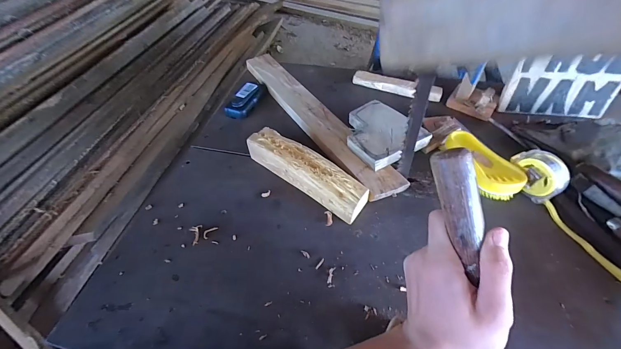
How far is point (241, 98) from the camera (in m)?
0.561
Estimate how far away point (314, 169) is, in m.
0.410
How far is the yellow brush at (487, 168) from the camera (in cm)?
42.6
